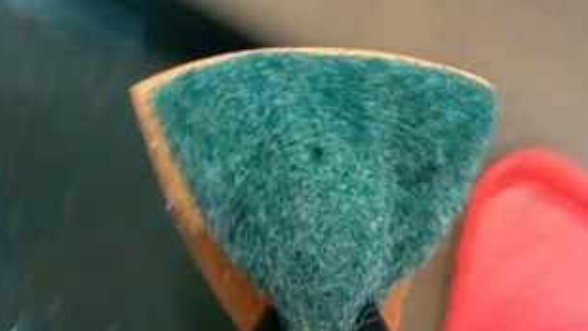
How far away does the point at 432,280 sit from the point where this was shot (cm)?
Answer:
27.9 centimetres.
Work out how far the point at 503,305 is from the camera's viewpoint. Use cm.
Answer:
29.0 centimetres.
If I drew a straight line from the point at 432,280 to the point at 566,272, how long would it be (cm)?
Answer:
8.3 centimetres.
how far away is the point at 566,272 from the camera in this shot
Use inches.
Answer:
12.3 inches.
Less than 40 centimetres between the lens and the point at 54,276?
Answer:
Yes.
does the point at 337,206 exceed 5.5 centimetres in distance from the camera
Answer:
Yes.
